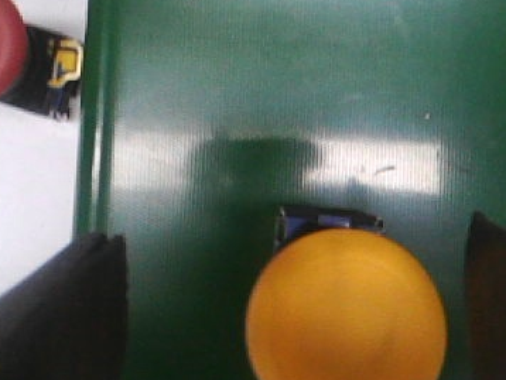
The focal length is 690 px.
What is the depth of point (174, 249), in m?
0.20
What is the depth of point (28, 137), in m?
0.27
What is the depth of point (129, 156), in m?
0.21
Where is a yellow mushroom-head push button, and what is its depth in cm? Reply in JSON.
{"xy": [346, 317], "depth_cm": 13.5}
